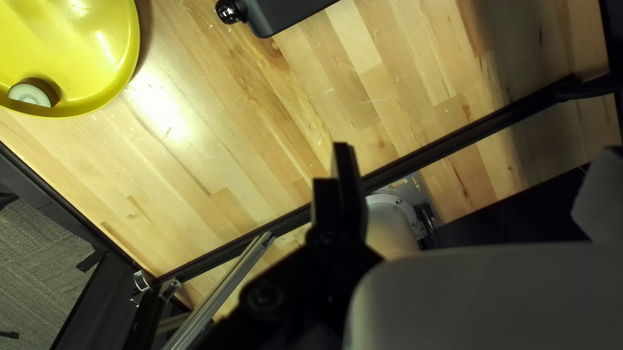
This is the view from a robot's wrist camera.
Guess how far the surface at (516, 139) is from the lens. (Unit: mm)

605

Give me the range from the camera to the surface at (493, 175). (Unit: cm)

63.9

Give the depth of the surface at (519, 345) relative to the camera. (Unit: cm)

6.2

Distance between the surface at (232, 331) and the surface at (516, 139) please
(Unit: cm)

61.4

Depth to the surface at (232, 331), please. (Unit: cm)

8.8

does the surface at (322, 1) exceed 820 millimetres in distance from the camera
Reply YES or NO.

NO

